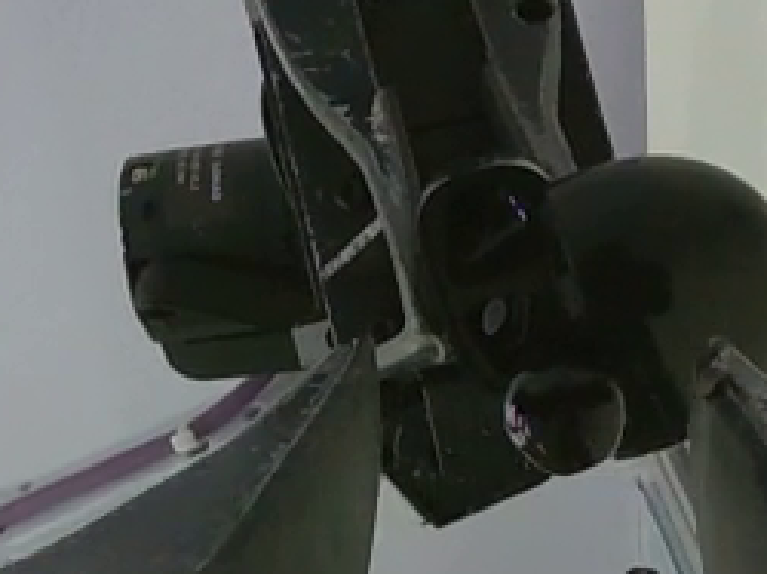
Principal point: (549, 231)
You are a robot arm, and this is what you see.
**Question:** Tell me the x, y and z of the small glossy black bud as seen from the camera, in mm, with x right, y down, z forward.
**Answer:** (2, 23, 154)

